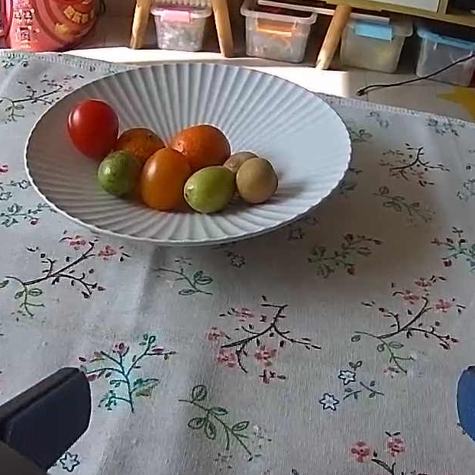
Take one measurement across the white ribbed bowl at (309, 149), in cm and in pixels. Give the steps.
Real span ≈ 20.5 cm
Edges: (25, 149), (350, 158)
Apparent span = √((350 - 25)² + (158 - 149)²) = 325 px
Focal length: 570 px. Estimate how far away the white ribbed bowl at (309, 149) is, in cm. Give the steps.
Depth = focal length × real span / apparent span = 570 × 20.5 / 325 = 36.0 cm
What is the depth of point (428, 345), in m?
0.300
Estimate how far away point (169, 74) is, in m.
0.426
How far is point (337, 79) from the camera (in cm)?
124.1
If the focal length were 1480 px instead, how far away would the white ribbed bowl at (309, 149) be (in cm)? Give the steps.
Depth = focal length × real span / apparent span = 1480 × 20.5 / 325 = 93.4 cm
